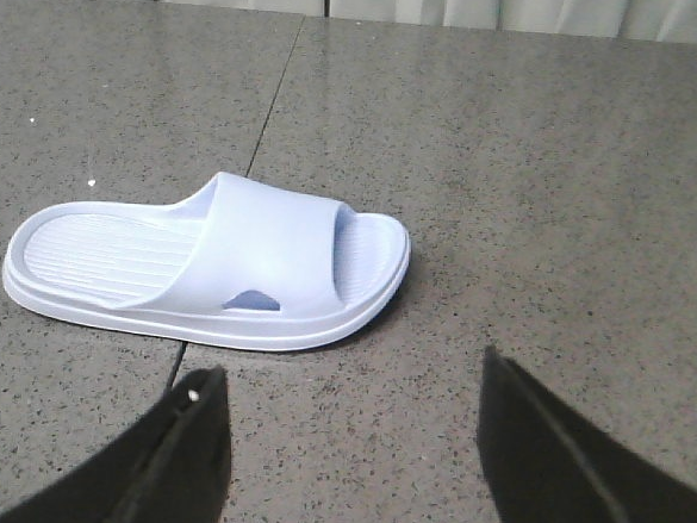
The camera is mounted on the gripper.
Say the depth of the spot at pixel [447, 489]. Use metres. 0.282 m.
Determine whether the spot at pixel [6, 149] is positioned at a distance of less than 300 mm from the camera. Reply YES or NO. NO.
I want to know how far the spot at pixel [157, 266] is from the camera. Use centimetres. 34.3 cm.
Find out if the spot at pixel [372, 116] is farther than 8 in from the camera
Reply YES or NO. YES.
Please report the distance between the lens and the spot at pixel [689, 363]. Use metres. 0.340 m.
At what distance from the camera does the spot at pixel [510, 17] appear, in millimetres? 651 mm.
